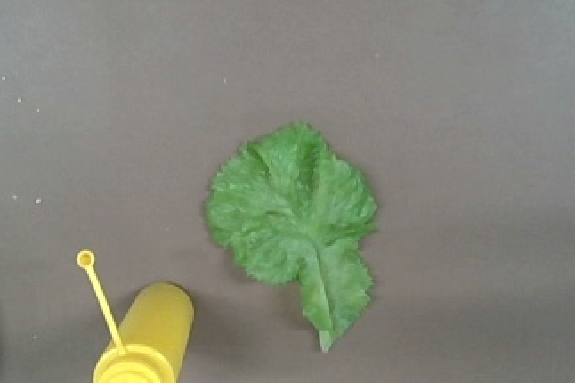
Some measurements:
Operator: Would shifting the leaf to the right, in the camera's view, reduce its clearance from the yellow plastic squeeze bottle @ <141, 364>? Format: JSON
Robot: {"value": "no"}
Operator: Going to the yellow plastic squeeze bottle @ <141, 364> after the leaf, would the gripper head left or right? Format: JSON
Robot: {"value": "left"}
